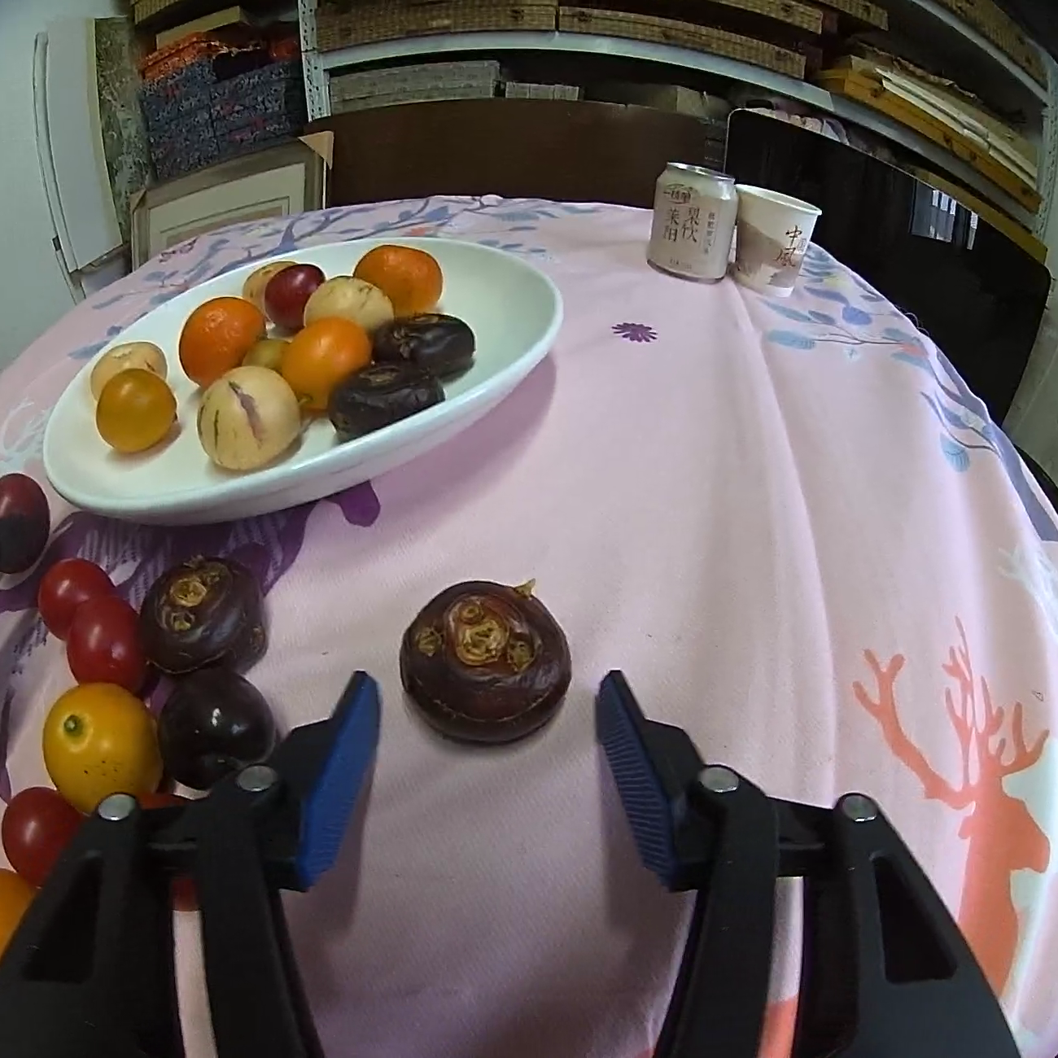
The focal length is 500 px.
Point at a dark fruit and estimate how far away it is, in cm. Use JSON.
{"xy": [484, 655], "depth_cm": 11.1}
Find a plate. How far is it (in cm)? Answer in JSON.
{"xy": [511, 306], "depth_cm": 22.6}
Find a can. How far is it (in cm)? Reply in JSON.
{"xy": [697, 203], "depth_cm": 27.2}
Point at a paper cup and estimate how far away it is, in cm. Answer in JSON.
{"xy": [773, 229], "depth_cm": 27.3}
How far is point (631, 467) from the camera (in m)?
0.181
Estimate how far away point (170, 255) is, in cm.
44.8
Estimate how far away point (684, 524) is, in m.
0.162
